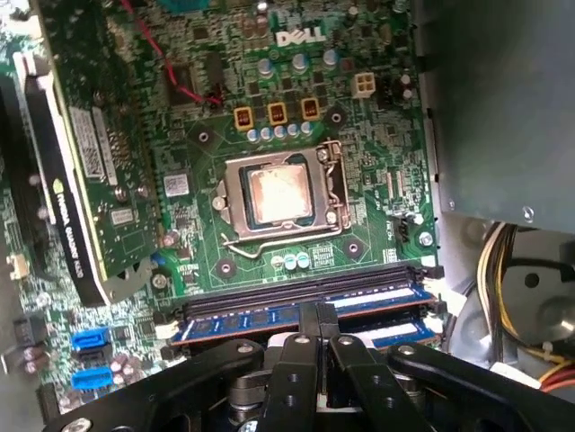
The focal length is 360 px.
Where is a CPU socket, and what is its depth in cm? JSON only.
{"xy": [278, 198], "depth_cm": 19.8}
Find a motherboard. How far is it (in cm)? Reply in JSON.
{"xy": [240, 139], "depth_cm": 19.8}
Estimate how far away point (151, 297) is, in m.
0.205
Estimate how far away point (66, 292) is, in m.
0.202
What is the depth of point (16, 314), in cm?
19.6
